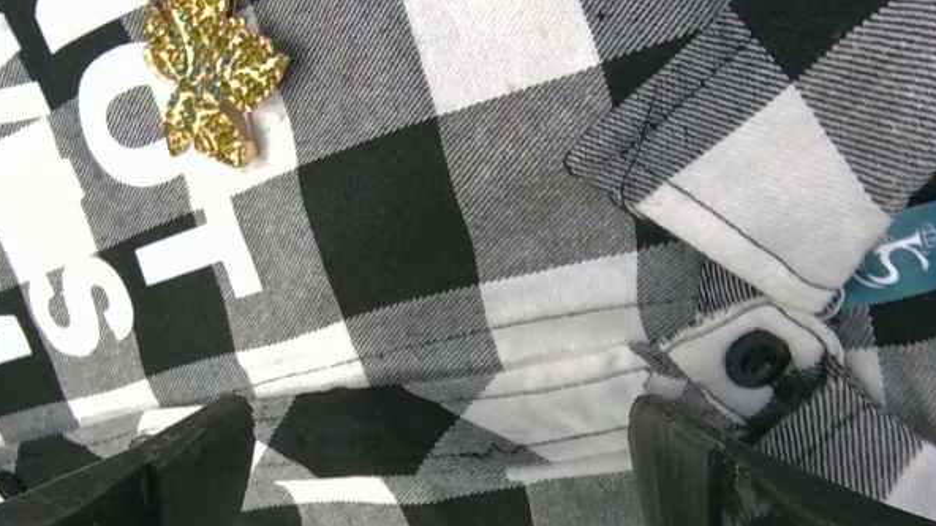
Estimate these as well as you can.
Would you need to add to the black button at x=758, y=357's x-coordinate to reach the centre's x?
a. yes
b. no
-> b
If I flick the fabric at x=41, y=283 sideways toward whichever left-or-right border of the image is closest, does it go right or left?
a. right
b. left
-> b
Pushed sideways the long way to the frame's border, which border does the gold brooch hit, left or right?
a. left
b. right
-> b
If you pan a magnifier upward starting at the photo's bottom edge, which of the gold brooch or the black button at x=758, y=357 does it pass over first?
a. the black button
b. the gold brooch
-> a
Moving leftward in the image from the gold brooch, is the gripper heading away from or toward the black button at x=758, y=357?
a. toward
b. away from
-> b
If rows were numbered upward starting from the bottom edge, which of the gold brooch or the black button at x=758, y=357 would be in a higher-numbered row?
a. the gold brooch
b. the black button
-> a
